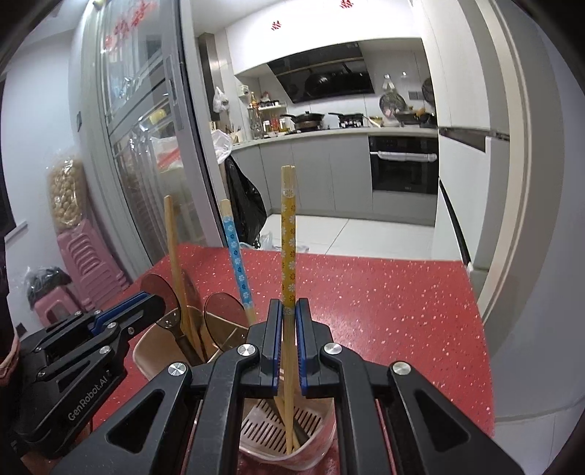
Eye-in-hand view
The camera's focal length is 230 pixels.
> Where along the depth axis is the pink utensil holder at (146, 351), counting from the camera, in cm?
14.7 centimeters from the camera.
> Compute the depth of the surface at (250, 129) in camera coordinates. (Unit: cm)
It's roughly 210.1 centimeters from the lens.
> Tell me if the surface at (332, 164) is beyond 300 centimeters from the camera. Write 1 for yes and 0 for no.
0
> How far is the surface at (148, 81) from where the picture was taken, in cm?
It's about 42.3 centimeters away.
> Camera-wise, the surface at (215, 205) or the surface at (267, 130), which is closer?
Closer: the surface at (215, 205)
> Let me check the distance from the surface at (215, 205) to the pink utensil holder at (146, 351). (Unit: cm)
About 45.5 centimeters, straight-line.
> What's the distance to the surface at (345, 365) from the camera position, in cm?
Somewhere near 6.9 centimeters.
